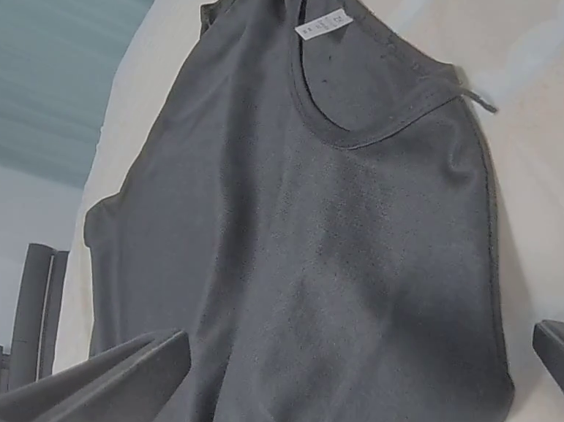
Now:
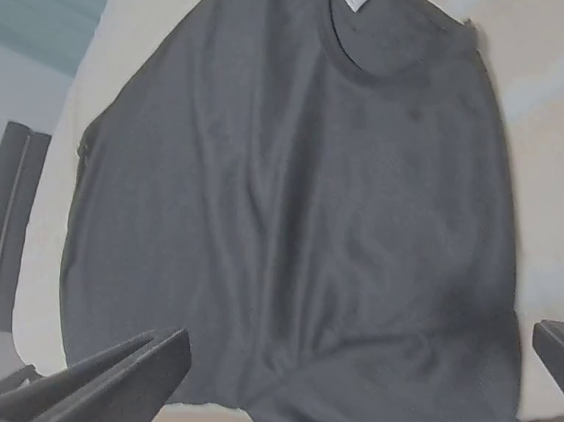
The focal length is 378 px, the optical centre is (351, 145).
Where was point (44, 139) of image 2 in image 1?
[64, 254]
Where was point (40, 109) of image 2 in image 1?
[57, 226]
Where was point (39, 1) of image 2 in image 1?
[41, 119]
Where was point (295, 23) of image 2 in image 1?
[294, 122]
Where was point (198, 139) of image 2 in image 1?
[202, 287]
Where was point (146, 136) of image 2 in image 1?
[147, 276]
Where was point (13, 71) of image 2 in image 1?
[26, 192]
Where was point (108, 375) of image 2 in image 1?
on the gripper
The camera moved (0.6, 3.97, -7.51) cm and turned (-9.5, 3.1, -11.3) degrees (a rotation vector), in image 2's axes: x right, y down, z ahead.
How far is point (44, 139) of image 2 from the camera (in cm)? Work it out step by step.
Match in image 1: (64, 254)
Lens distortion: too large to triangulate
Estimated depth: about 195.3 cm
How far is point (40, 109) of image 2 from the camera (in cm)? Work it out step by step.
Match in image 1: (57, 226)
Lens distortion: too large to triangulate
Estimated depth: about 198.9 cm
